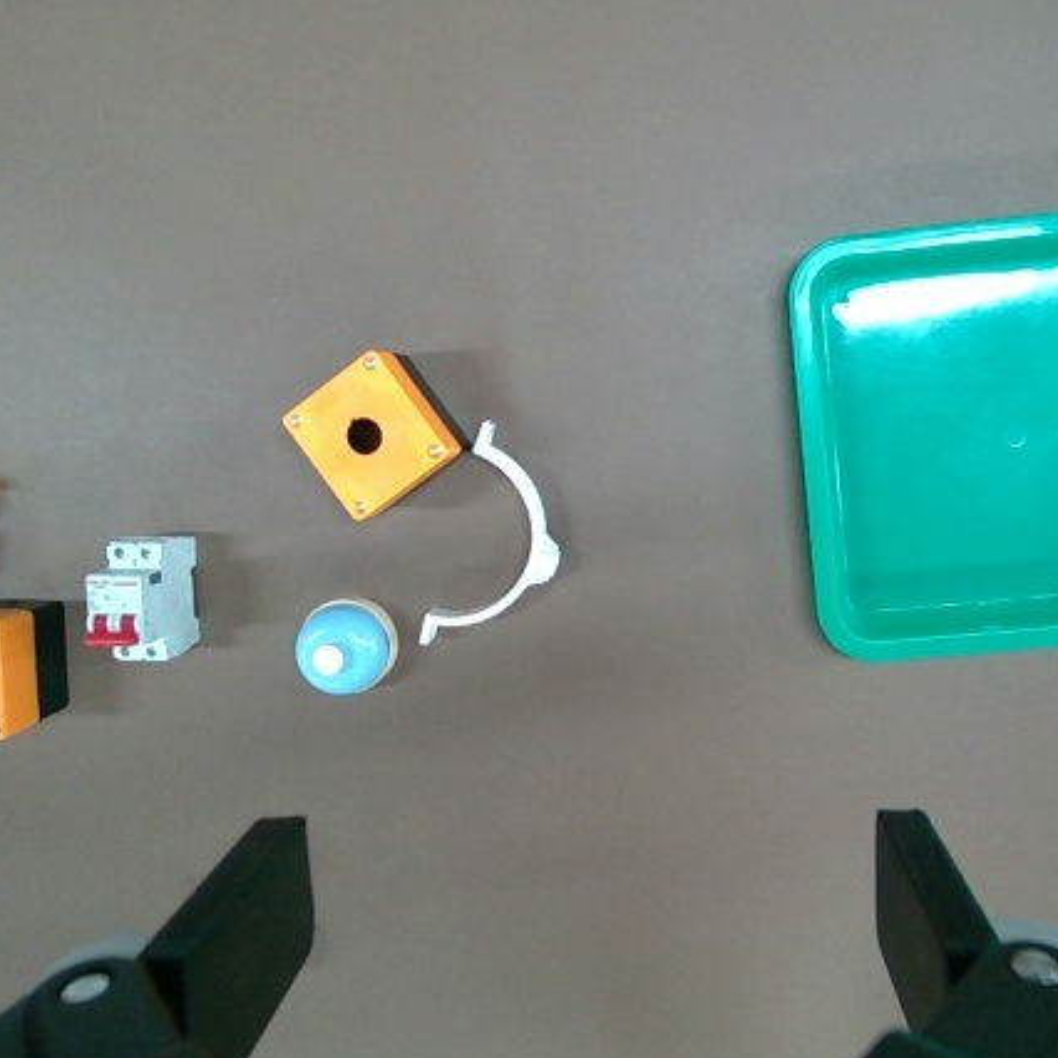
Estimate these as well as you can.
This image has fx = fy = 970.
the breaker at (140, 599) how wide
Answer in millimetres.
Best guess: 65 mm.
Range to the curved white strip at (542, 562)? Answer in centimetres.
The camera is 61.8 cm from the curved white strip at (542, 562).
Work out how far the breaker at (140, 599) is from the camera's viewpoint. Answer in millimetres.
Around 589 mm.
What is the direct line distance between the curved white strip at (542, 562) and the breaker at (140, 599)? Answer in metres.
approx 0.248 m
